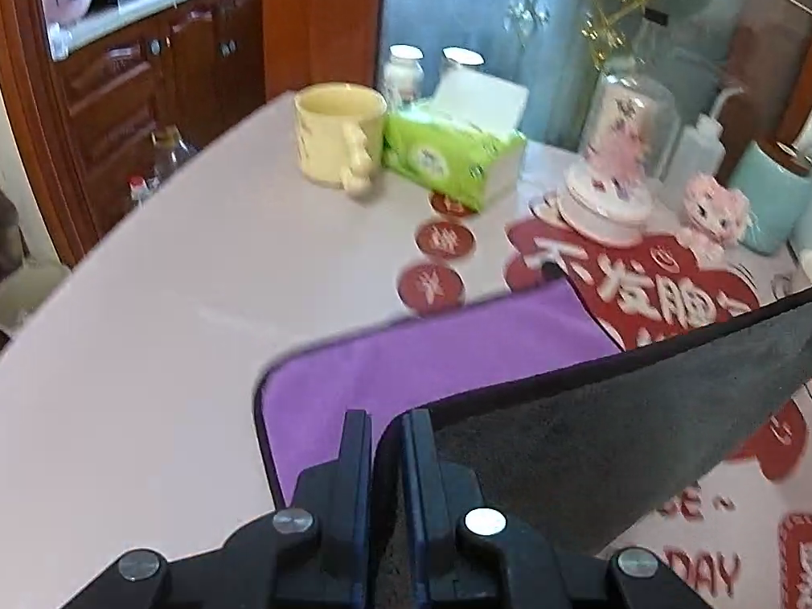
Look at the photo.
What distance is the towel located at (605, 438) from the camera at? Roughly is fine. about 13 cm
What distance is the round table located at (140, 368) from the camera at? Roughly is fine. about 34 cm
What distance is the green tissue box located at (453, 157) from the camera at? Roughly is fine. about 48 cm
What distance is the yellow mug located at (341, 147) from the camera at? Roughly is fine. about 47 cm
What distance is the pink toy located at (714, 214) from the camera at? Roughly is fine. about 46 cm
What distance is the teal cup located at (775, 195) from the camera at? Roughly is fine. about 46 cm
